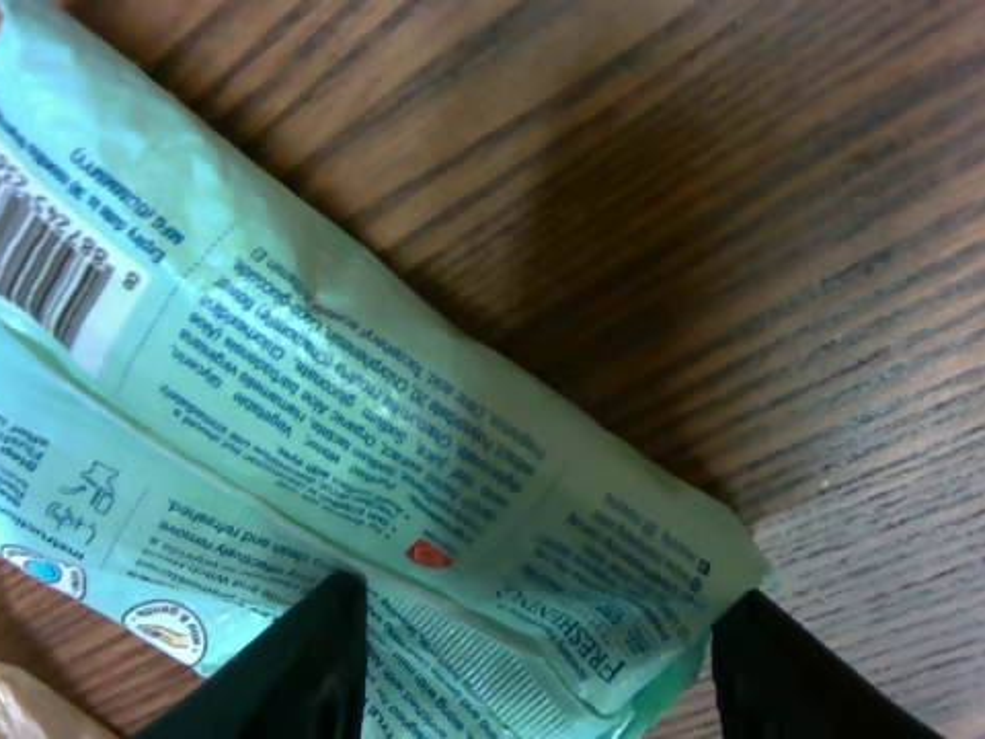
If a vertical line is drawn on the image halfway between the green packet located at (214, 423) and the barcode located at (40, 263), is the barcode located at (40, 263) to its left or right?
Left.

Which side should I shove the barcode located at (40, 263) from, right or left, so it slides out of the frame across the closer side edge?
Right.

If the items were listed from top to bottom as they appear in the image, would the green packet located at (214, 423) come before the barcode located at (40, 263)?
No.

